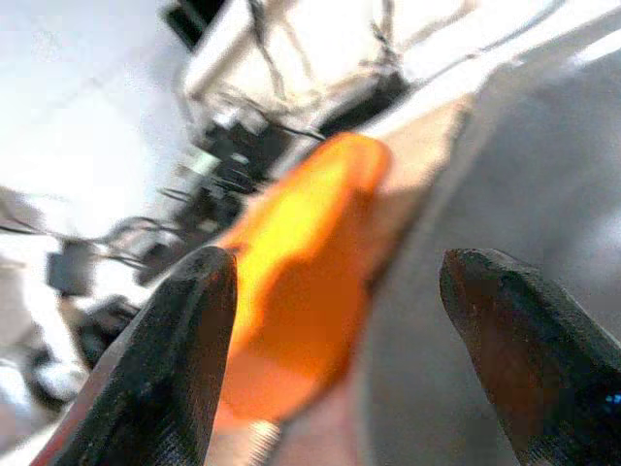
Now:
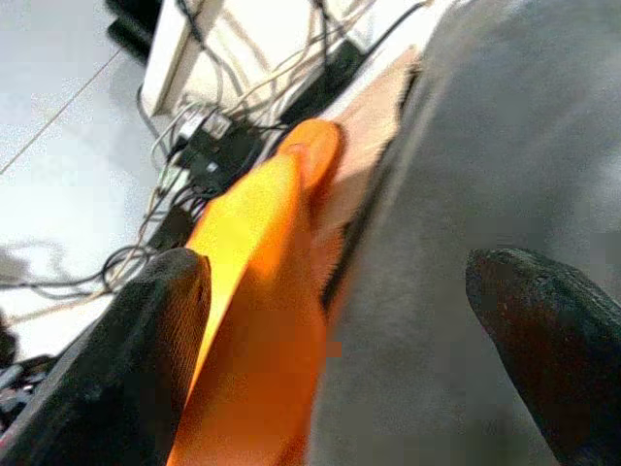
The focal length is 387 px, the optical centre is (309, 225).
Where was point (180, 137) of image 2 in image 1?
[212, 124]
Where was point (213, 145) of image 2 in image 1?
[244, 138]
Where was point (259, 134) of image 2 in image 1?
[290, 137]
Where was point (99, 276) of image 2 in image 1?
[106, 239]
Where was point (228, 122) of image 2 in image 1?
[262, 120]
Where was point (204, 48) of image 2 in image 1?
[260, 47]
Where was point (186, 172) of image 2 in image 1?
[212, 158]
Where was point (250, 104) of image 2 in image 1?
[287, 108]
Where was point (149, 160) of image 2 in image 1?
[176, 140]
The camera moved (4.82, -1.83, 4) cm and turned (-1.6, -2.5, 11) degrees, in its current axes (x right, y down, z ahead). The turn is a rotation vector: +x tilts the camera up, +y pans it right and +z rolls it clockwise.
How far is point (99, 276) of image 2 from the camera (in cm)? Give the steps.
Same point in image 1: (106, 239)
Lens distortion: small
Without the rotation = (106, 239) rotated by (1.6, 2.5, -11) degrees = (133, 264)
Disparity in x = 133 − 99 = 34 px
Pixels from centre = 133 − 309 = -176 px
Depth = (focal length × move right − pixels from centre × move ahead) ÷ disparity = (387 × 4.82 − (-176) × 4) ÷ 34 = (1865.34 − (-704)) ÷ 34 = 2569.34 ÷ 34 = 75.6 cm
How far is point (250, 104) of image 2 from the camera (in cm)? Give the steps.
Same point in image 1: (287, 108)
Lens distortion: small
Without the rotation = (287, 108) rotated by (1.6, 2.5, -11) degrees = (281, 101)
Disparity in x = 281 − 250 = 31 px
Pixels from centre = 281 − 309 = -28 px
Depth = (focal length × move right − pixels from centre × move ahead) ÷ disparity = (387 × 4.82 − (-28) × 4) ÷ 31 = (1865.34 − (-112)) ÷ 31 = 1977.34 ÷ 31 = 63.8 cm
